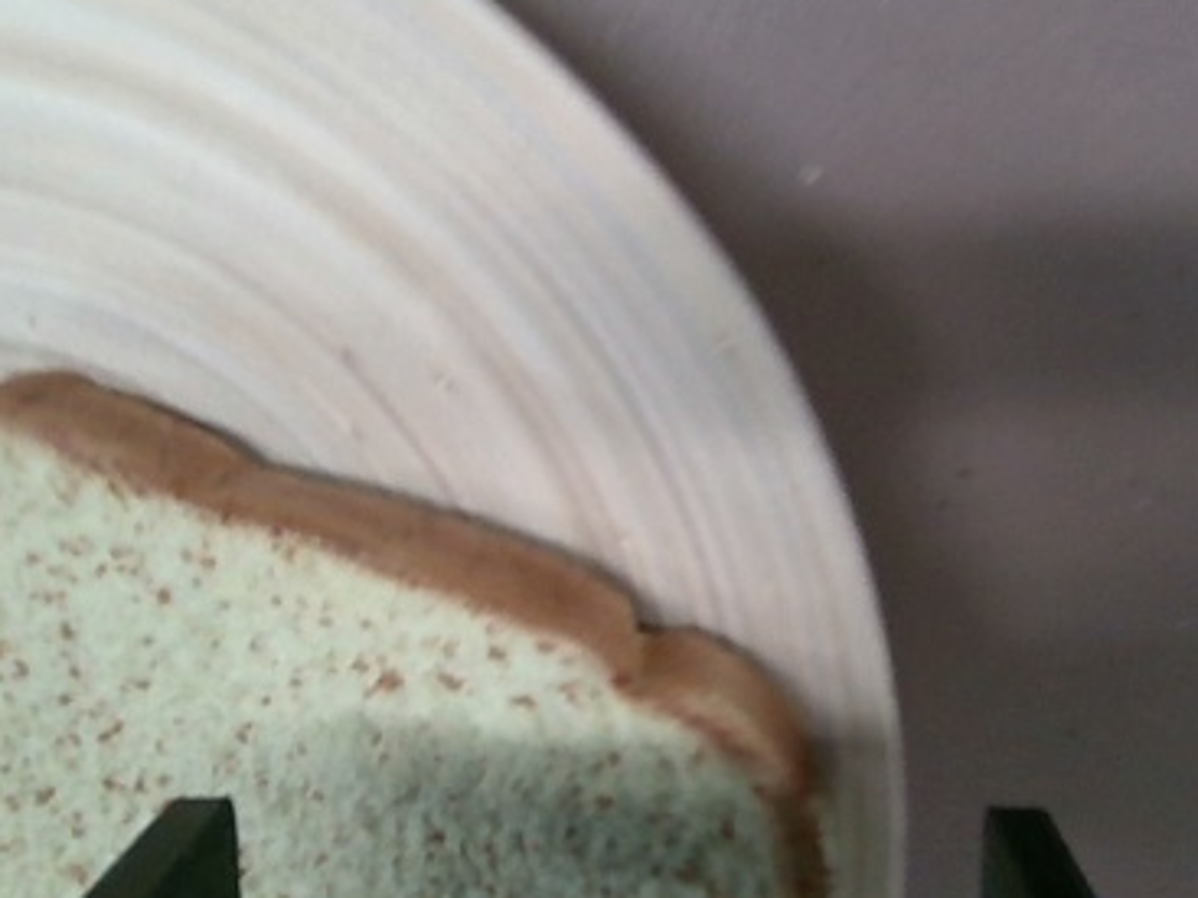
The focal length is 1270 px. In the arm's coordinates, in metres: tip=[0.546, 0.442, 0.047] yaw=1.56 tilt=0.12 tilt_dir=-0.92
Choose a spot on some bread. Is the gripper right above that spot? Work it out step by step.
Bread: at (533, 811)
Where the gripper would land: (626, 812)
Offset right in the image ≈ -0.014 m
Offset up in the image ≈ -0.002 m
Image right, in the arm's axes = (cos(yaw), sin(yaw)) = (cos(1.56), sin(1.56)) = (0.011, 1.000)
Image up, in the arm's axes = (-sin(yaw), cos(yaw)) = (-1.000, 0.011)
Move = offset right × image right + offset up × image up = -0.014 × (0.011, 1.000) + (-0.002) × (-1.000, 0.011) = (0.002, -0.014) m
New position = tip + move = (0.546, 0.442) + (0.002, -0.014) = (0.548, 0.428) m
Distance to move = √(0.002² + (-0.014)²) = 0.014 m
Lined up (within 0.02 m)? 0.014 < 0.02, so yes
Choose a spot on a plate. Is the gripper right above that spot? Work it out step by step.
Plate: at (37, 76)
Where the gripper would land: (626, 812)
Offset right in the image ≈ -0.085 m
Offset up in the image ≈ 0.098 m
Image right, in the arm's axes = (cos(yaw), sin(yaw)) = (cos(1.56), sin(1.56)) = (0.011, 1.000)
Image up, in the arm's axes = (-sin(yaw), cos(yaw)) = (-1.000, 0.011)
Move = offset right × image right + offset up × image up = -0.085 × (0.011, 1.000) + 0.098 × (-1.000, 0.011) = (-0.099, -0.084) m
New position = tip + move = (0.546, 0.442) + (-0.099, -0.084) = (0.447, 0.358) m
Distance to move = √((-0.099)² + (-0.084)²) = 0.130 m
Lined up (within 0.02 m)? 0.130 ≥ 0.02, so no
